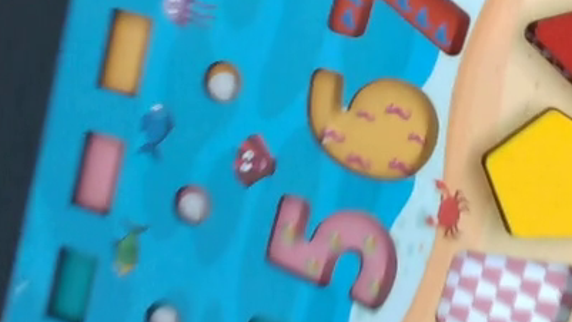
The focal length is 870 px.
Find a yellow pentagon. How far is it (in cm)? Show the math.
Position in the image: (555, 173)
Edge pixels: (554, 110), (554, 237)
Apparent span = 237 − 110 = 127 px
True span ≈ 3.3 cm
Depth = focal length × true span / apparent span = 870 × 3.3 / 127 = 22.6 cm
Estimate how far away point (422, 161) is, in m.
0.235
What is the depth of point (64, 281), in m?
0.266
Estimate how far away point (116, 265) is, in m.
0.260
